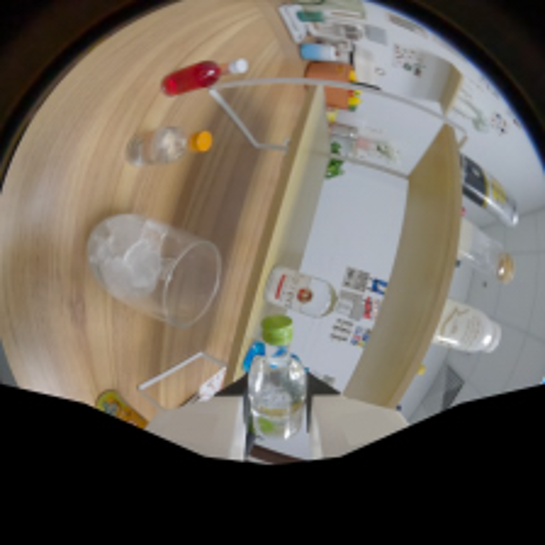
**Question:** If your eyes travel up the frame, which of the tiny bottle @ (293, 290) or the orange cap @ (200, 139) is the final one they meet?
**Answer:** the orange cap

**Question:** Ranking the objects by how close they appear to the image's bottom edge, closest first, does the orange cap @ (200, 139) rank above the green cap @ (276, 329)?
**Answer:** no

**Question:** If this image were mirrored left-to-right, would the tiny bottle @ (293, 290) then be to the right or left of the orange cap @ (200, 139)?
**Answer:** left

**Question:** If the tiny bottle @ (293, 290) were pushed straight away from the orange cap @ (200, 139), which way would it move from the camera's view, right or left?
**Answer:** right

